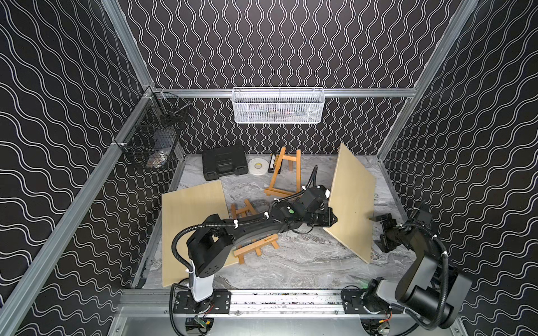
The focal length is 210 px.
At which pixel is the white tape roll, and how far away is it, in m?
(256, 166), 1.173 m
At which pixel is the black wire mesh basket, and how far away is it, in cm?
(151, 137), 95.8 cm
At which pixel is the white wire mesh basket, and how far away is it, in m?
(285, 103), 0.612 m
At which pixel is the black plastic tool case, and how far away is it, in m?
(217, 162), 1.133 m
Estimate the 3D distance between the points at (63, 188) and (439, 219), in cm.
124.1
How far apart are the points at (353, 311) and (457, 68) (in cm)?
94.9
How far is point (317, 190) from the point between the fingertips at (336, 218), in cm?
20.7
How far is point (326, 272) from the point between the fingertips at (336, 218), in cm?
23.0
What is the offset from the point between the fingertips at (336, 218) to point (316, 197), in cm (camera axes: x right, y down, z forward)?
-11.5, -9.7, -17.4
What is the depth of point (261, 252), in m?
0.874
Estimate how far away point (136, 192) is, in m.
0.857
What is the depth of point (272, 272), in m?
0.832
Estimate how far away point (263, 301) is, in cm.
77.4
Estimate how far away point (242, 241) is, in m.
0.514
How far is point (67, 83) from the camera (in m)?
0.550
